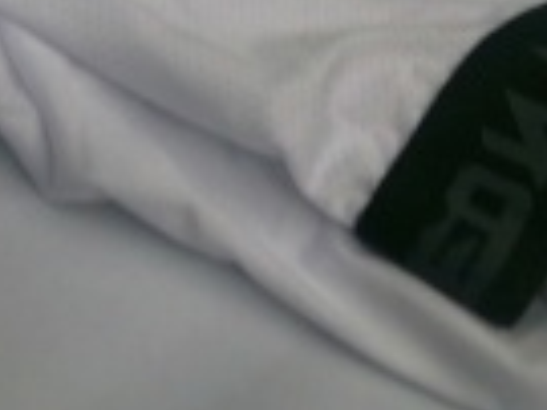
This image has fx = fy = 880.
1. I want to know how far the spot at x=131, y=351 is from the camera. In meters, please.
I'd say 0.166m.
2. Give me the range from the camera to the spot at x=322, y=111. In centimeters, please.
The spot at x=322, y=111 sits about 19.1cm away.
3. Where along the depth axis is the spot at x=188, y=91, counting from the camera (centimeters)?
I'd say 18.6cm.
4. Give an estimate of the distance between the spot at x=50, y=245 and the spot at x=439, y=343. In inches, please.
I get 3.2in.
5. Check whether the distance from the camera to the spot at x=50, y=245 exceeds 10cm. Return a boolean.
true
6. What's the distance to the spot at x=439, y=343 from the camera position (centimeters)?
About 19.0cm.
